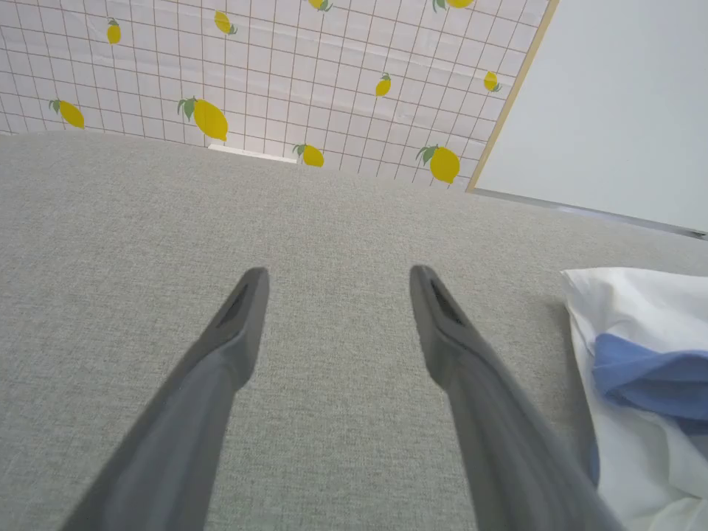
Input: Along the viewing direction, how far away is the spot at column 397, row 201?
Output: Estimated at 385 millimeters.
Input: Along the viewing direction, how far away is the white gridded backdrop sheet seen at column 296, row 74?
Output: Estimated at 791 millimeters.
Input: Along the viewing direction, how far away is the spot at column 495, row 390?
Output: Estimated at 79 millimeters.
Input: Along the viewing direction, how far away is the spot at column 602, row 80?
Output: Estimated at 993 millimeters.
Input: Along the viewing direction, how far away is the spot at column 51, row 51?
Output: Estimated at 721 millimeters.
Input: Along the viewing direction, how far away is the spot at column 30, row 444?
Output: Estimated at 145 millimeters.
